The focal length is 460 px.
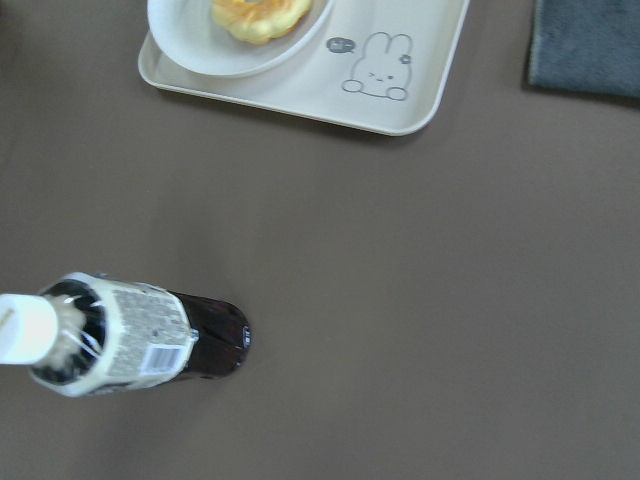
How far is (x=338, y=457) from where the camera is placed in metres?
0.349

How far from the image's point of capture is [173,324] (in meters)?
0.281

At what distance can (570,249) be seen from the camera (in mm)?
340

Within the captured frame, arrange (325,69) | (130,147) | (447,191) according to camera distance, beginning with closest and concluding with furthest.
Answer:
1. (447,191)
2. (325,69)
3. (130,147)

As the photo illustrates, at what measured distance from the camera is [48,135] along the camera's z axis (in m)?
0.498

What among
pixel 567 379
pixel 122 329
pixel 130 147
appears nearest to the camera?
pixel 122 329

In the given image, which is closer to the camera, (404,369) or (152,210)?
(404,369)

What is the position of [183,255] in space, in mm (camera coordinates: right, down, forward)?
(-126, 16, 422)

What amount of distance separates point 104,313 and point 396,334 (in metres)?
0.212

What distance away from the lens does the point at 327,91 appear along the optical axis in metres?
0.418

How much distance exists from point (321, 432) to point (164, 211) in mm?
244

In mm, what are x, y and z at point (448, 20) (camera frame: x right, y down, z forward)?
(111, -190, 403)

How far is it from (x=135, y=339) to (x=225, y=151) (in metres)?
0.232

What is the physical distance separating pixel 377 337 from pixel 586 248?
0.548ft

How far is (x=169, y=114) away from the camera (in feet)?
1.514

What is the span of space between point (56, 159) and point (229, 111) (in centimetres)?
20.0

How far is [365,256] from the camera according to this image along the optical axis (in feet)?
1.241

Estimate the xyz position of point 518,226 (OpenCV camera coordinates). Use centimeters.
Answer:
(15.0, -0.9, 35.3)

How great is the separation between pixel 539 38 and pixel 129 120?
387 mm

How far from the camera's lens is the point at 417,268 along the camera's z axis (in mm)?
365

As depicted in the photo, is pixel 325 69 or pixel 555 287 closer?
pixel 555 287

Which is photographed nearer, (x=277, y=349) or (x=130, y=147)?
(x=277, y=349)

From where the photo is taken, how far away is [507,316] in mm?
341
